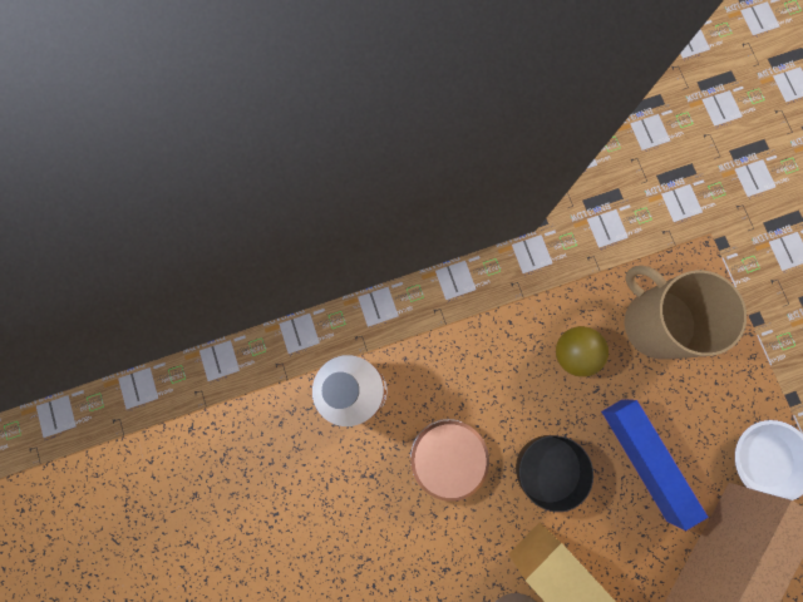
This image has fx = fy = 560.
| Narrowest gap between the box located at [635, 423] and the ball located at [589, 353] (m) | 0.044 meters |
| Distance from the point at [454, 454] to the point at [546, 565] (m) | 0.137 meters |
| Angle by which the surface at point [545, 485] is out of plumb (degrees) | 90 deg |
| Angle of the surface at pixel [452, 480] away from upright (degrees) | 90 deg |
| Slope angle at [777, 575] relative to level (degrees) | 0 deg |
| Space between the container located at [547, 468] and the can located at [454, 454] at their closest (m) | 0.031 meters |
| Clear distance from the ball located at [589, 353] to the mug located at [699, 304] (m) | 0.037 meters |
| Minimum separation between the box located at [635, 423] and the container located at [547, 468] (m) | 0.048 meters |
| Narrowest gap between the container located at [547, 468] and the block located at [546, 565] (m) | 0.020 meters |
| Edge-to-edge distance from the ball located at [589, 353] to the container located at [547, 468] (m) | 0.068 meters |
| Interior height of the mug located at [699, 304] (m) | 0.094 meters |
